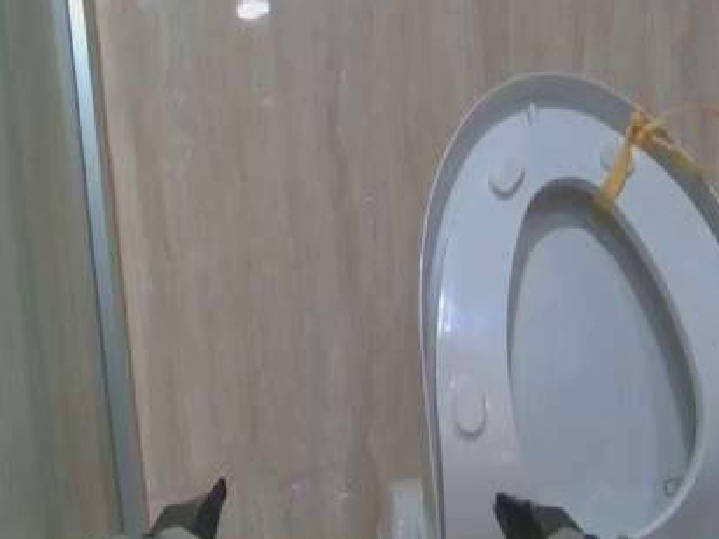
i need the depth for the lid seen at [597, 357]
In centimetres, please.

Roughly 65.4 centimetres.

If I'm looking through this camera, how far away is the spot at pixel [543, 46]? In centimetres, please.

Roughly 94.0 centimetres.

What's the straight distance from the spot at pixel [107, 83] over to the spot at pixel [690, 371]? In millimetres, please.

Roughly 845 millimetres.

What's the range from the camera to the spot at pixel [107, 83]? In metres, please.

Roughly 0.887 metres.

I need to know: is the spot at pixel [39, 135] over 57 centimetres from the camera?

Yes.

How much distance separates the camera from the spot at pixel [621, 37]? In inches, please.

Roughly 37.5 inches.

